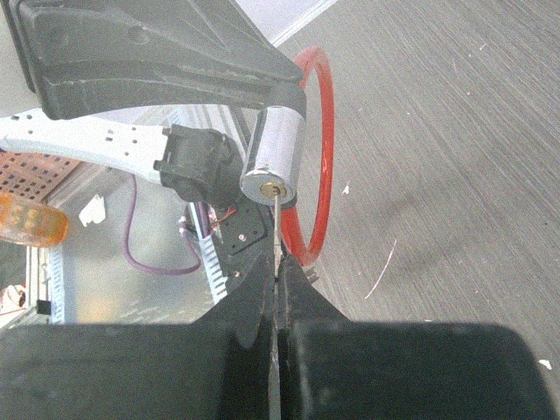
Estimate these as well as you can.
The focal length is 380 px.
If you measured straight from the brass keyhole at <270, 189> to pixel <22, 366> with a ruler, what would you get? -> approx. 0.131 m
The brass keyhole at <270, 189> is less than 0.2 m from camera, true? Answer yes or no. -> yes
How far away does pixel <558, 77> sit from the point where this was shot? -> approx. 0.413 m
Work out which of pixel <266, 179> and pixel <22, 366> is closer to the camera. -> pixel <22, 366>
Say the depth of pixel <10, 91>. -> approx. 0.181 m
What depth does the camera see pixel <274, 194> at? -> approx. 0.161 m
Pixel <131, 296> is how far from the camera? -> approx. 0.639 m
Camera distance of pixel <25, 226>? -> approx. 0.723 m
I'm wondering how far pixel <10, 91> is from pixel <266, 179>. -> approx. 0.133 m
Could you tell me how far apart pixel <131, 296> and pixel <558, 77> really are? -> approx. 0.670 m
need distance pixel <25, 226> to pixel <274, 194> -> approx. 0.744 m
